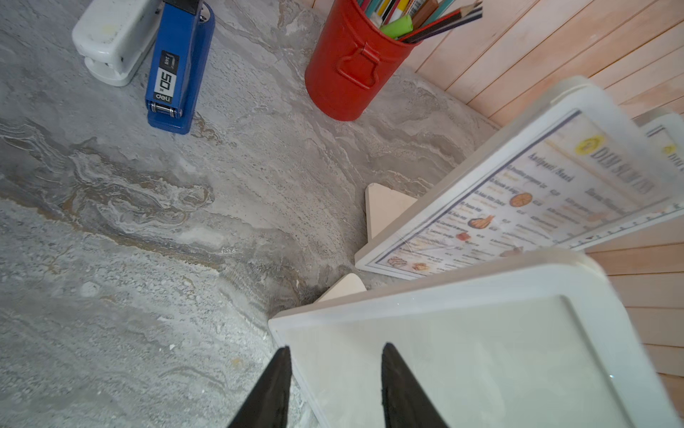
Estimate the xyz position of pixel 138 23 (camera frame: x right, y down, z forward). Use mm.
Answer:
(-164, -153, 199)

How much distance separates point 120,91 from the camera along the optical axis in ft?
0.695

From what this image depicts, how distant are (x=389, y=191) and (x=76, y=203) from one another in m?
0.298

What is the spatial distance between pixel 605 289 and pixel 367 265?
0.203 meters

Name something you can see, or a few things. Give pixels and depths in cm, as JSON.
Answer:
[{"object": "blue stapler", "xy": [177, 70], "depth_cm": 19.8}, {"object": "red pencil cup", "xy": [347, 62], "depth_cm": 23.9}, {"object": "empty holder", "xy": [462, 352], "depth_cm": 11.0}, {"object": "menu holder", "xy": [518, 193], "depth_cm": 17.4}, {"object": "white punch", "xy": [110, 36], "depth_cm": 18.5}]

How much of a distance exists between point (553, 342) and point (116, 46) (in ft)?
1.038

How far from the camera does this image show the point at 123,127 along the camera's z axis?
0.207m

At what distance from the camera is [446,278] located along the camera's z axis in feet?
0.346

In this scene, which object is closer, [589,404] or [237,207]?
[589,404]

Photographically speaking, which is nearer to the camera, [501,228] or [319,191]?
[501,228]

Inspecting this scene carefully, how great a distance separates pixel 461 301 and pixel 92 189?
266 millimetres

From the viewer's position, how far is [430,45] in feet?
1.319

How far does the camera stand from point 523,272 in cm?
8.5

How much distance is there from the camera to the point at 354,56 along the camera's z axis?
0.755 feet

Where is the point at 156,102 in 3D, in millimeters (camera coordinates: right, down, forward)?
(-146, -88, 194)

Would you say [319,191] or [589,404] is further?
[319,191]

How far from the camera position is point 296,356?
0.686 ft

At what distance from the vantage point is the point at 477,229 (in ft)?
0.690
